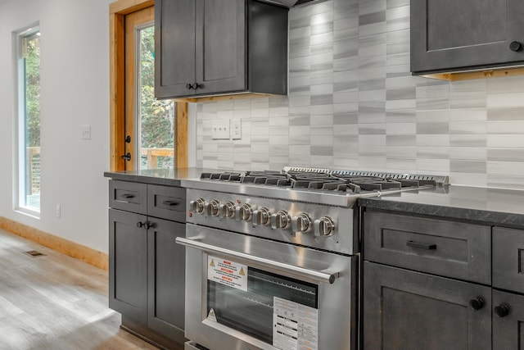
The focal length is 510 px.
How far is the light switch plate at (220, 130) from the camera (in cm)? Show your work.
Edge pixels: (220, 119), (220, 140)
True size ≈ 12.8 cm
Apparent size = 140 - 119 = 21 px
Depth = focal length · true size / apparent size = 510 · 12.8 / 21 = 310.9 cm
